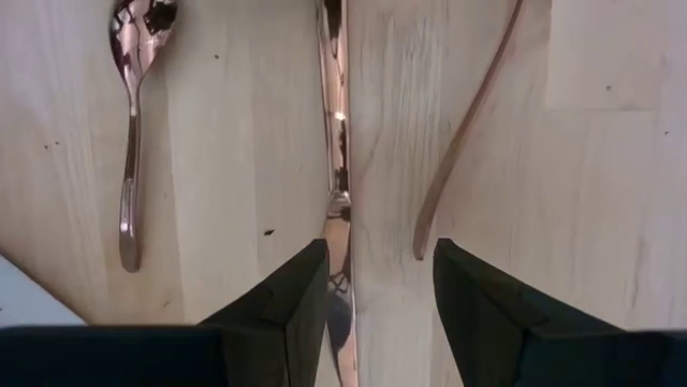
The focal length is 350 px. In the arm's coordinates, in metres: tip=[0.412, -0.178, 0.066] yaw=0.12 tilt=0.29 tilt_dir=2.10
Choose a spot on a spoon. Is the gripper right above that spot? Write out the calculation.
Spoon: pixel (132, 129)
Spot straight below the gripper: (381, 219)
Error right in the image: about -0.135 m
Error up in the image: about 0.048 m
Image right, in the arm's axes = (cos(yaw), sin(yaw)) = (cos(0.12), sin(0.12)) = (0.993, 0.120)
Image up, in the arm's axes = (-sin(yaw), cos(yaw)) = (-0.120, 0.993)
Move = error right * image right + error up * image up = -0.135 * (0.993, 0.120) + 0.048 * (-0.120, 0.993) = (-0.140, 0.031) m
New position = tip + move = (0.412, -0.178) + (-0.140, 0.031) = (0.272, -0.147) m
Distance to move = sqrt((-0.140)^2 + 0.031^2) = 0.143 m
Lined up (within 0.02 m)? 0.143 >= 0.02, so no
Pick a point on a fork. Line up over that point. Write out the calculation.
Fork: pixel (467, 129)
Spot straight below the gripper: (381, 219)
Error right in the image: about 0.041 m
Error up in the image: about 0.045 m
Image right, in the arm's axes = (cos(yaw), sin(yaw)) = (cos(0.12), sin(0.12)) = (0.993, 0.120)
Image up, in the arm's axes = (-sin(yaw), cos(yaw)) = (-0.120, 0.993)
Move = error right * image right + error up * image up = 0.041 * (0.993, 0.120) + 0.045 * (-0.120, 0.993) = (0.035, 0.050) m
New position = tip + move = (0.412, -0.178) + (0.035, 0.050) = (0.447, -0.128) m
Distance to move = sqrt(0.035^2 + 0.050^2) = 0.061 m
Lined up before moving (within 0.02 m)? 0.061 >= 0.02, so no
